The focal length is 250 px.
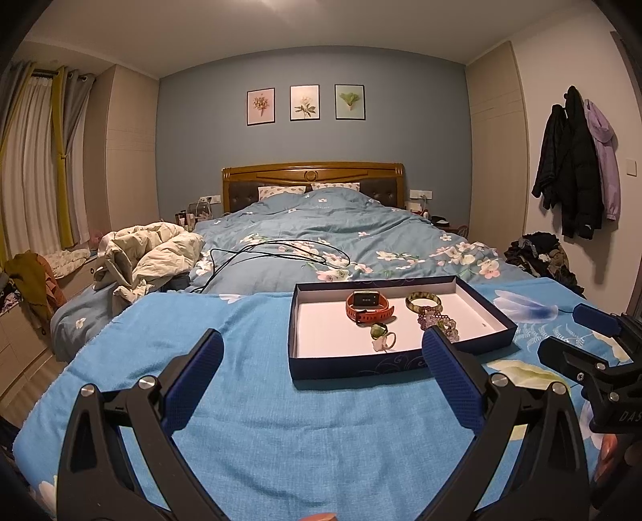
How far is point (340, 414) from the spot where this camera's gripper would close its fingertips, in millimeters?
128

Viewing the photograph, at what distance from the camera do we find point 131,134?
1739 mm

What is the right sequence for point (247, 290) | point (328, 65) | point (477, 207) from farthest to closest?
1. point (477, 207)
2. point (328, 65)
3. point (247, 290)

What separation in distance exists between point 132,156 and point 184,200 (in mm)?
839

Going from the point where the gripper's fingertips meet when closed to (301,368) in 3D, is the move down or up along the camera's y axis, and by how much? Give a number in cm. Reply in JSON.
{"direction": "down", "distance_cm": 7.6}

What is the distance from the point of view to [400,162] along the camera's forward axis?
2280 mm

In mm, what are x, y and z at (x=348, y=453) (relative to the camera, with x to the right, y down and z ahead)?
(21, 157, 154)

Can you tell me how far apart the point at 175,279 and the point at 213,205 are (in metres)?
1.954

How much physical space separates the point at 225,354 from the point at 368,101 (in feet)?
8.391

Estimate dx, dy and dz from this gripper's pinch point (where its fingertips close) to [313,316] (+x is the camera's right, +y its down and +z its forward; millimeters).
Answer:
(-14, 51, 233)

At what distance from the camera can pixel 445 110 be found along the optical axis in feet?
6.765

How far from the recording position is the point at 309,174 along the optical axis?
89.21 inches

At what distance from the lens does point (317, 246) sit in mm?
989

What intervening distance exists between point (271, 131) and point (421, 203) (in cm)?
171.8

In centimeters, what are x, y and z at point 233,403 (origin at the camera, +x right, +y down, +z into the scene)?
(-8.7, 14.1, 20.1)

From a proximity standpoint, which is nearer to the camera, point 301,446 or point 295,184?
point 301,446

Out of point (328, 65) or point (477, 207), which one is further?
point (477, 207)

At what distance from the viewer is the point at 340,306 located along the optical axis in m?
0.390

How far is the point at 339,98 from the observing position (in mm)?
2087

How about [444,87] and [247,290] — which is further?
[444,87]

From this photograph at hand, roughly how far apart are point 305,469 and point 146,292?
682 mm

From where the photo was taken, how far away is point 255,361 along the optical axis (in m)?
0.265

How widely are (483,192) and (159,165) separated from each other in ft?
11.898

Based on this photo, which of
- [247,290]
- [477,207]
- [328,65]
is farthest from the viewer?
[477,207]

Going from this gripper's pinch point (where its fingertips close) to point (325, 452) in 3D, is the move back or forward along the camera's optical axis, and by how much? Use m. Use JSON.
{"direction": "forward", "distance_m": 0.025}

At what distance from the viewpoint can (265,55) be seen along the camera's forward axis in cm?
191.2

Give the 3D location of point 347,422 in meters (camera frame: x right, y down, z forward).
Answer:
(0.023, 0.147, 0.186)
